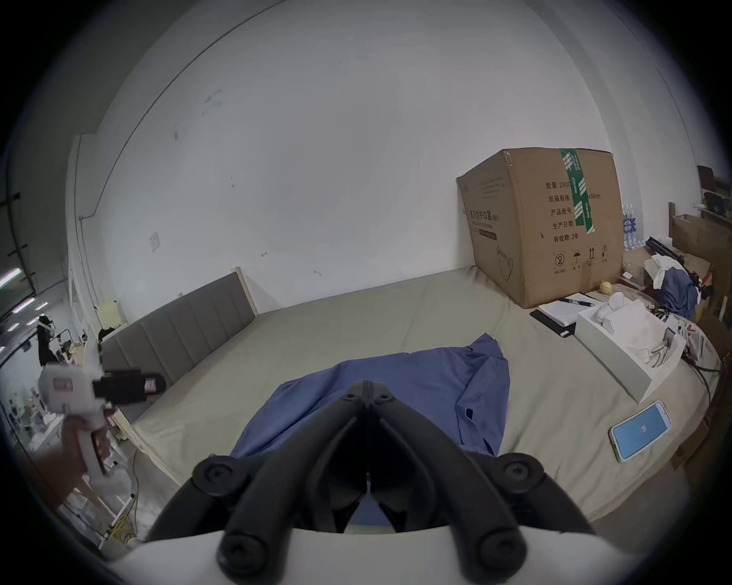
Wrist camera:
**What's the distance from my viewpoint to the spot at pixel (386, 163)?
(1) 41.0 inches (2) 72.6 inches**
(1) 41.0 inches

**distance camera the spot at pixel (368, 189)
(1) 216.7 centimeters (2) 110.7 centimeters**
(2) 110.7 centimeters

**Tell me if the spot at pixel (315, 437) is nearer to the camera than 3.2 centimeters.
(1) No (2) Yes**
(1) No

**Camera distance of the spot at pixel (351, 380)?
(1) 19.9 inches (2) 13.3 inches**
(1) 19.9 inches

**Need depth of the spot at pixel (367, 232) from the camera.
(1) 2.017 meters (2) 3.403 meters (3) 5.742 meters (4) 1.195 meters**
(4) 1.195 meters

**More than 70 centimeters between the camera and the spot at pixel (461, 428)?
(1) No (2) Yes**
(1) No

